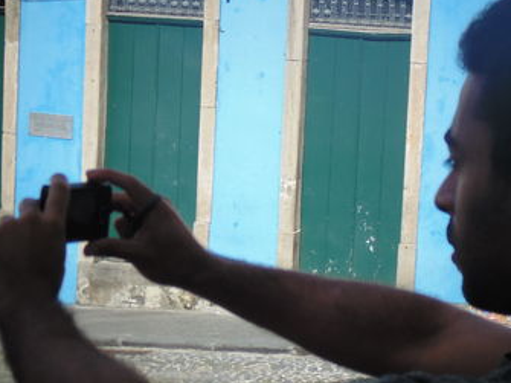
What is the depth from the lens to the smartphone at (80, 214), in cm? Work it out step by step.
Edge pixels: (38, 204), (113, 204)
True size across the line of sight ≈ 7.5 cm
Apparent size = 113 − 38 = 75 px
Focal length ≈ 1870 px
Depth = focal length × true size ÷ apparent size = 1870 × 7.5 ÷ 75 = 187.0 cm
